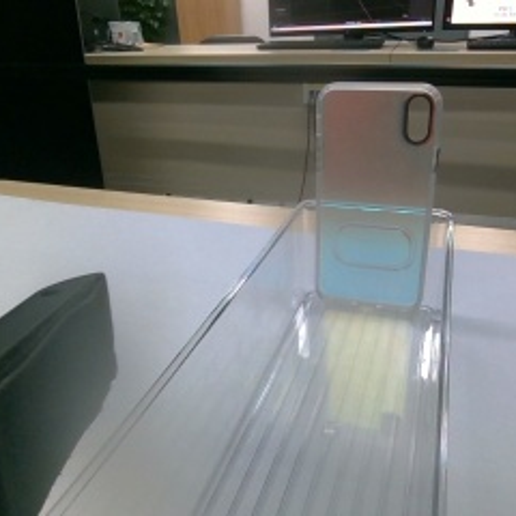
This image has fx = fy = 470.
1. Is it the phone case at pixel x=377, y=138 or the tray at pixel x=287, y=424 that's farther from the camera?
The phone case.
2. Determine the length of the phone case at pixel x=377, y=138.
Roughly 14.3 centimetres.
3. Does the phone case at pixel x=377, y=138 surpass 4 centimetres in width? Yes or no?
Yes.
